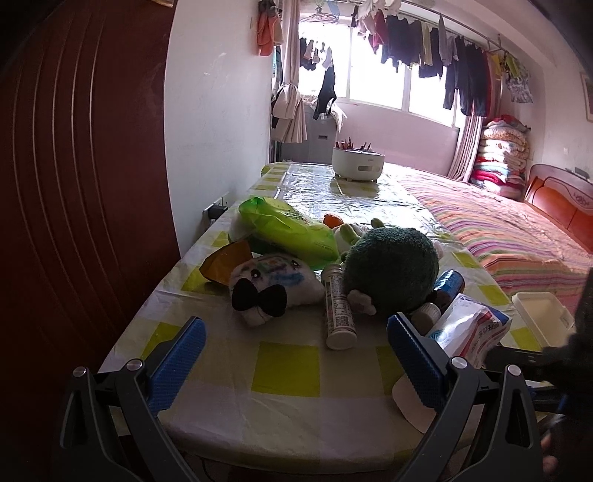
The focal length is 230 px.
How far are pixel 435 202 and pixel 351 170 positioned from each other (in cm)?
34.6

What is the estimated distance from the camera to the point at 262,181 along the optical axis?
0.725 meters

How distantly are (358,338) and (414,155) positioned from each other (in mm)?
3032

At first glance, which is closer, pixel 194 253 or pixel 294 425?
pixel 294 425

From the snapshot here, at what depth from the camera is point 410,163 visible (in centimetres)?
255.5

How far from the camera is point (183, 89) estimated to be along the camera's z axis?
18.16 inches

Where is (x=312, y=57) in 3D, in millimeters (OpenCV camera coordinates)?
(140, -1644, 1404)

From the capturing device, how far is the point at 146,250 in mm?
271

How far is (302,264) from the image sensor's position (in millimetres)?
252

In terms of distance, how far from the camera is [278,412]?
14.3cm

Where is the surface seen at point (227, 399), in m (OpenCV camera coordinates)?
(-0.055, 0.118, 0.148)

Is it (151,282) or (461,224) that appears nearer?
(151,282)

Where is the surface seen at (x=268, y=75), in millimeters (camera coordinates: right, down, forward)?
(-201, -1248, 1253)

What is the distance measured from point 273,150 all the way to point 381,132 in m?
1.474

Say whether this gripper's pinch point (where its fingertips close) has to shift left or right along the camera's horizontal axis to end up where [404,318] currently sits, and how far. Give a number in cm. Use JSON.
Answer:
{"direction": "right", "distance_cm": 5.3}

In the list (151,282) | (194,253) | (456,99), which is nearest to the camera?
(151,282)

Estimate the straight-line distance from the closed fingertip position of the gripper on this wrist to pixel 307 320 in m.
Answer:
0.109

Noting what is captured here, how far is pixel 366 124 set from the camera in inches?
94.02

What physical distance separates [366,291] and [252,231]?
0.428 feet

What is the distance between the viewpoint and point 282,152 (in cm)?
216.8

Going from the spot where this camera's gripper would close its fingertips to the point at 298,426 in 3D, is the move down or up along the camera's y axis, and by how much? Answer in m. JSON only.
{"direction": "down", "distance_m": 0.096}

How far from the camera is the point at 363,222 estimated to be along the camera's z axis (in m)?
0.482

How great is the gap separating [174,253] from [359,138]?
2749 mm

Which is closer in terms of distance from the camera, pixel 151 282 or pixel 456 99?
pixel 151 282

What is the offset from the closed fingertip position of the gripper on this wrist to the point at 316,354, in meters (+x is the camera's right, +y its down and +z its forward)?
(0.019, 0.060, 0.065)

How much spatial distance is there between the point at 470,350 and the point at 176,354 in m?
0.213

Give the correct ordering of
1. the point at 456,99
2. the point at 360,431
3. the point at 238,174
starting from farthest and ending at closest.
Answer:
the point at 456,99 → the point at 238,174 → the point at 360,431
